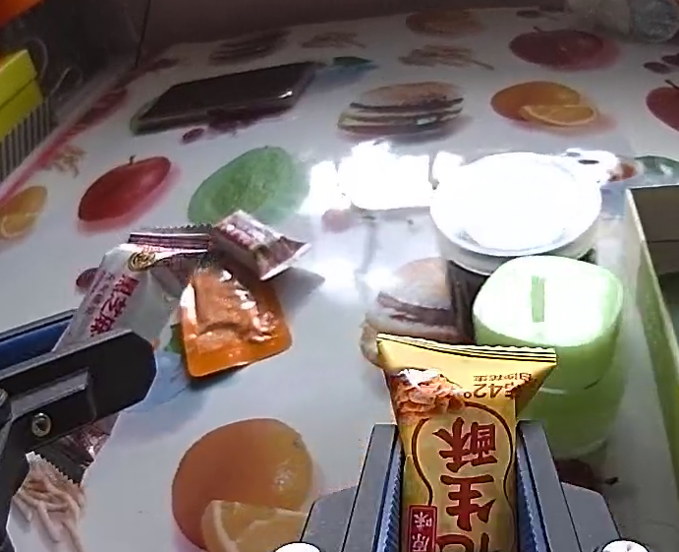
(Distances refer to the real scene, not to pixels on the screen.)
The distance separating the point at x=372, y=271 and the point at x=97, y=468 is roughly 174 mm.
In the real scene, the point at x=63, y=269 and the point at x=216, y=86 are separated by 239 mm, point to point.
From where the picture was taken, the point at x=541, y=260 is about 206 mm away.
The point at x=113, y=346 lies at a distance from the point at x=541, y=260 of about 145 mm.
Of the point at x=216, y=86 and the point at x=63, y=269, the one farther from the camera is the point at x=216, y=86.
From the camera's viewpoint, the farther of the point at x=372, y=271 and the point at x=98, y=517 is the point at x=372, y=271.
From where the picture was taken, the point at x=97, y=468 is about 267 mm away.
